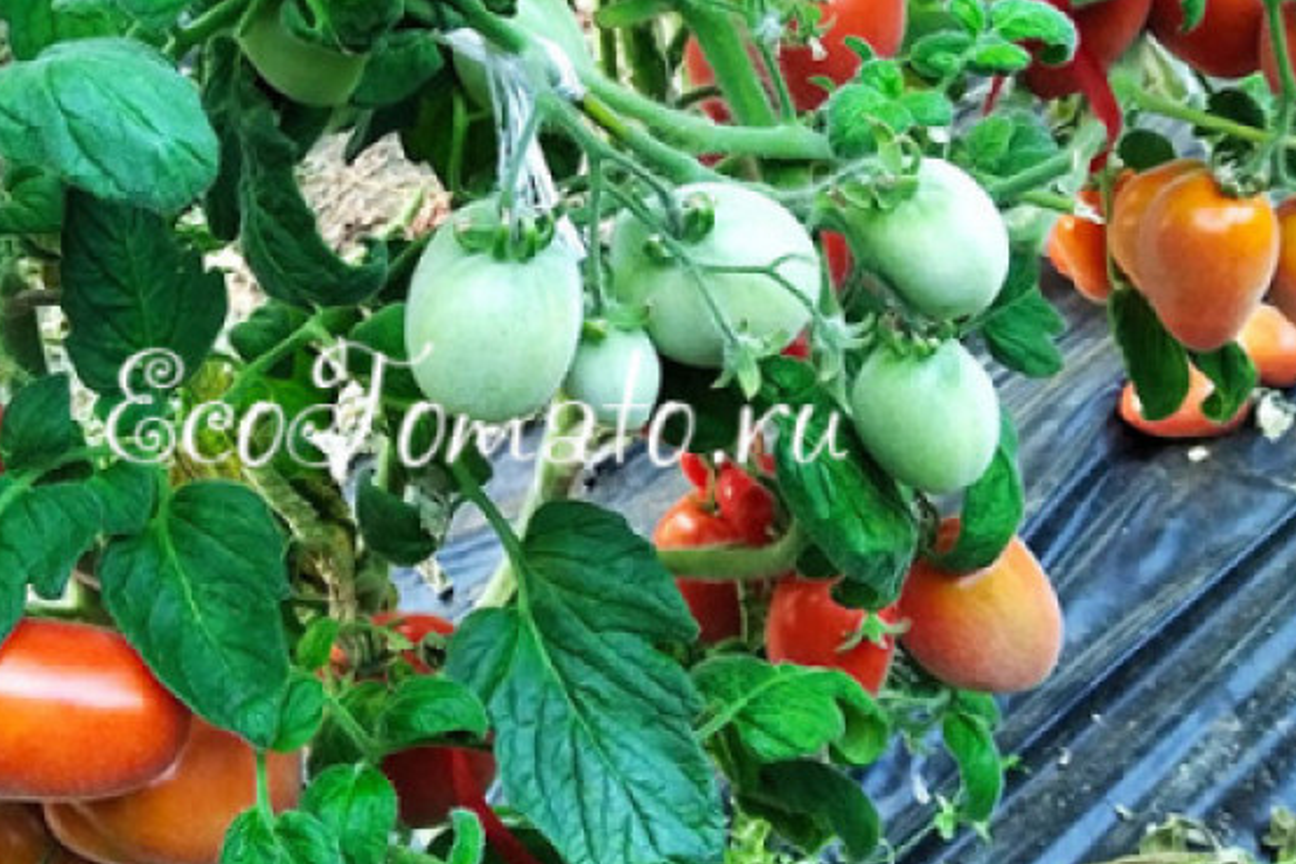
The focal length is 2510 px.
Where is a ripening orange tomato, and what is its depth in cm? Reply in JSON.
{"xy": [1206, 258], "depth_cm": 93.1}
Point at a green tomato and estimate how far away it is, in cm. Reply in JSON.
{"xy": [491, 321], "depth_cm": 60.4}
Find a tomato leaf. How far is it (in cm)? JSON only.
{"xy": [601, 718], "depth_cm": 71.8}
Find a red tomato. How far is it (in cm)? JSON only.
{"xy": [54, 718], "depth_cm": 67.1}
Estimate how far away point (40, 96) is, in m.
0.570
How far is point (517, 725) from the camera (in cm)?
72.3
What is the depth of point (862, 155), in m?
0.657
